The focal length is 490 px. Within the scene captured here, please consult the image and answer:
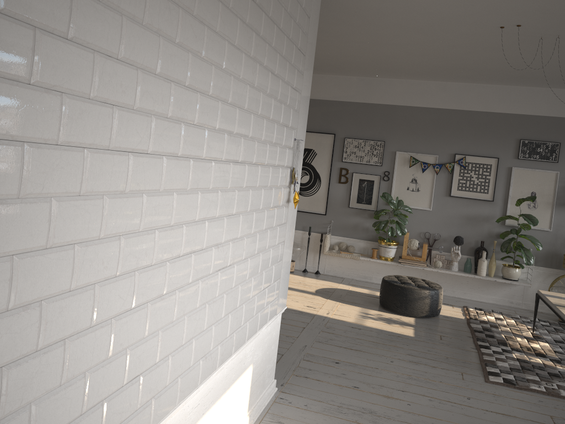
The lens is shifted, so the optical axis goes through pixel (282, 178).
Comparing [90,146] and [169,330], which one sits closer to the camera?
[90,146]

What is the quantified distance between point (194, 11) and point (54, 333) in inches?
42.7

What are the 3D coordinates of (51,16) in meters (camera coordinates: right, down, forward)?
(-0.50, -0.35, 1.05)

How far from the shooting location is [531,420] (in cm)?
339

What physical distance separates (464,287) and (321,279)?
1.99 metres

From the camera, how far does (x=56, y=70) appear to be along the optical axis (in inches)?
42.4

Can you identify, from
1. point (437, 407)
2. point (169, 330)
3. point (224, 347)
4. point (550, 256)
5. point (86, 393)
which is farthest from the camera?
point (550, 256)

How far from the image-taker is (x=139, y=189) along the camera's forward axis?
1.45 m

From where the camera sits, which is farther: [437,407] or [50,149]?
[437,407]

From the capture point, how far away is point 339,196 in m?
7.34

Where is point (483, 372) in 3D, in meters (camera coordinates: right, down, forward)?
(1.72, 1.66, 4.18)

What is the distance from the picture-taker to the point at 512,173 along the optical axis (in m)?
6.67

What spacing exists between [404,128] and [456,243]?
177 cm

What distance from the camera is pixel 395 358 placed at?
14.0 feet

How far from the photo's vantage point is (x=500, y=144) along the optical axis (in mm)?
6731

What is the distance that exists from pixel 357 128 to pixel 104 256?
20.5ft

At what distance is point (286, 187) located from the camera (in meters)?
3.03

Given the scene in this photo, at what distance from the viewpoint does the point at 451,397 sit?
11.8 ft

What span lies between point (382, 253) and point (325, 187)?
129cm

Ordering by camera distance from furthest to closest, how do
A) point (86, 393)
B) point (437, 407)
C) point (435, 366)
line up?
point (435, 366) > point (437, 407) > point (86, 393)

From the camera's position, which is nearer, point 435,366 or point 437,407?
point 437,407

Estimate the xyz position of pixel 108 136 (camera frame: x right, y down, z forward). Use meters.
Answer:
(-0.46, -0.11, 1.28)

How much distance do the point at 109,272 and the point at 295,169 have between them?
195cm
